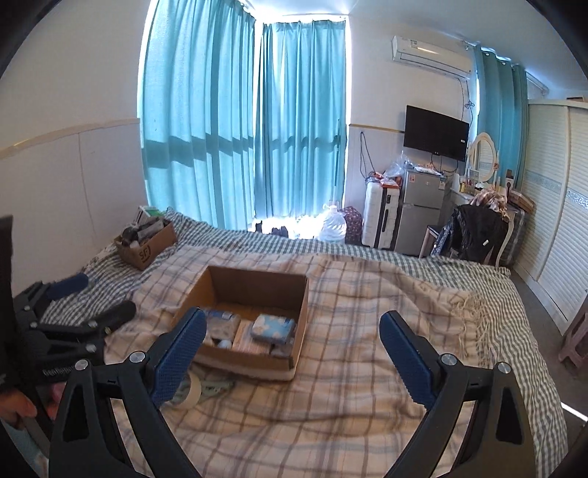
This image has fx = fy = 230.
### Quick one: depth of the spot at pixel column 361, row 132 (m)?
roughly 1.99 m

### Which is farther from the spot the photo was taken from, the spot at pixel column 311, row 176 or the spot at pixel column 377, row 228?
the spot at pixel column 311, row 176

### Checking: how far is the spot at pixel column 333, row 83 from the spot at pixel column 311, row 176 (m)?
roughly 1.07 m

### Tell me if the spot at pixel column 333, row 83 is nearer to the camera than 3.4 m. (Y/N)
Y

